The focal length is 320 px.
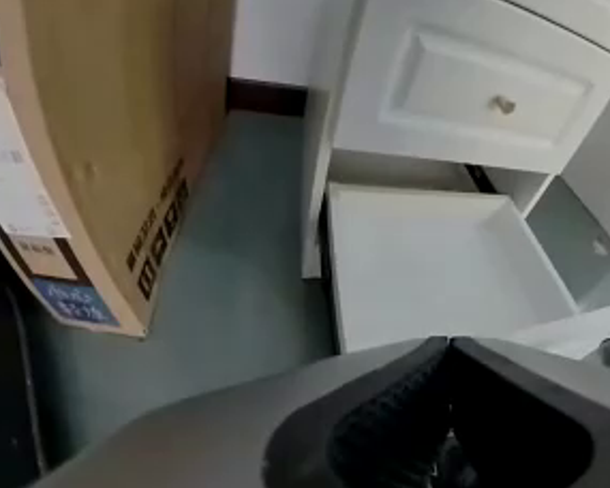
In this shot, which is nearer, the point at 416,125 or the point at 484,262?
the point at 416,125

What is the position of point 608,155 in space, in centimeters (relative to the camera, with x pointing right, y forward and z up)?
(98.0, 71.6, 27.2)

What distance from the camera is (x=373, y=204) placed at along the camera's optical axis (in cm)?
49.5

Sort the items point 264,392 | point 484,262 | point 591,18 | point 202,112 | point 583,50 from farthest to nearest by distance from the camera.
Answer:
1. point 202,112
2. point 484,262
3. point 583,50
4. point 591,18
5. point 264,392

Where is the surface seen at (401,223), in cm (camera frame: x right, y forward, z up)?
(15.1, 50.7, 3.1)

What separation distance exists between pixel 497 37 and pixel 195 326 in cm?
58.9

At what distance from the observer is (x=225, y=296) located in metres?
0.592

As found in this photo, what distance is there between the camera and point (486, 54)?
0.878ft

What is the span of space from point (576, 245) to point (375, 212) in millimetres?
700

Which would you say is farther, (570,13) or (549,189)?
(549,189)

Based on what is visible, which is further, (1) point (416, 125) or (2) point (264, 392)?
(1) point (416, 125)

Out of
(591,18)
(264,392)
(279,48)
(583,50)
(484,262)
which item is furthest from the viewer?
(279,48)

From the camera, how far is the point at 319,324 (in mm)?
568

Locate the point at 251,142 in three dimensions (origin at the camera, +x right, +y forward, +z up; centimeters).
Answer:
(-14.8, 86.5, 25.9)

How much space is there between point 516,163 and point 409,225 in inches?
7.87

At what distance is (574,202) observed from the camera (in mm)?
850

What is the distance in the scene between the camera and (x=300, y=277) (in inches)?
24.54

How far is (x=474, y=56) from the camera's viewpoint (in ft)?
0.893

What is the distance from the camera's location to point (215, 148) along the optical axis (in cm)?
83.2

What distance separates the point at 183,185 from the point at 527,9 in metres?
0.634

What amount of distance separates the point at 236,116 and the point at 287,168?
265mm

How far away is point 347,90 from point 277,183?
47.2cm

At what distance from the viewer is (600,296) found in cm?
60.2
